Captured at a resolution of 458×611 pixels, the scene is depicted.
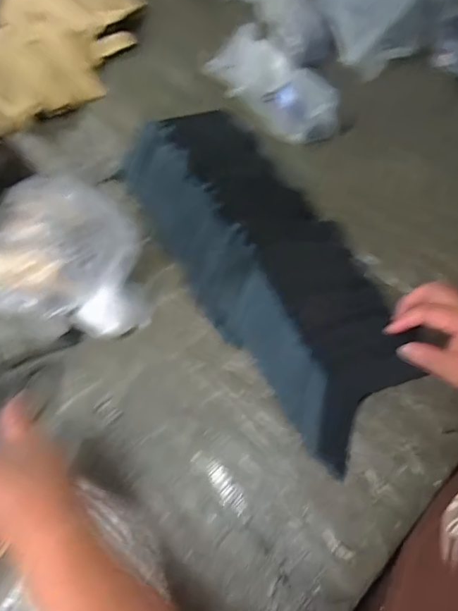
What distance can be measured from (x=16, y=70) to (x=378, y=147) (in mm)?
502

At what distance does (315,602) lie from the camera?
1.164 feet

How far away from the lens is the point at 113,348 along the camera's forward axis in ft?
1.598

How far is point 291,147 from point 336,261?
180 mm

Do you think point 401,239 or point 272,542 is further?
point 401,239

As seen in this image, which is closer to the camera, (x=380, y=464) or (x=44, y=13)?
(x=380, y=464)

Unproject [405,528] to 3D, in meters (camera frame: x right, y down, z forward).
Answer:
(0.156, 0.197, 0.366)

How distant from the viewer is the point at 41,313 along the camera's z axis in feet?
1.581

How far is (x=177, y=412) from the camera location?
45.1cm

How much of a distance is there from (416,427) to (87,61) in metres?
0.641

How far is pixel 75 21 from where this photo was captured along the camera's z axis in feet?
2.351

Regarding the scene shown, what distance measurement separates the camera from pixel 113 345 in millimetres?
488

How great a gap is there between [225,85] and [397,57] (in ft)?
0.774

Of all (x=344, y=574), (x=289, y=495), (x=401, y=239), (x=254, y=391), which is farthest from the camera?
(x=401, y=239)

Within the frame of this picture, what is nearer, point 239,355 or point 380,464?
point 380,464

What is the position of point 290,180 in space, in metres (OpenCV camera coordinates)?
(0.076, -0.146, 0.529)

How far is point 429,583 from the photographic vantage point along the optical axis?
0.255 meters

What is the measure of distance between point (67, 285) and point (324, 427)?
0.295 meters

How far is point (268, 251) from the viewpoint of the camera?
475 millimetres

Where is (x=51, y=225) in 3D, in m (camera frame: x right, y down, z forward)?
(-0.184, -0.083, 0.498)

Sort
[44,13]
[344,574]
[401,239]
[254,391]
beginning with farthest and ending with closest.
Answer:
[44,13]
[401,239]
[254,391]
[344,574]

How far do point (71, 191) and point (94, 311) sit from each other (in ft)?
0.473

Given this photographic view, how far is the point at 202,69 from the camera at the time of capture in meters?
0.593
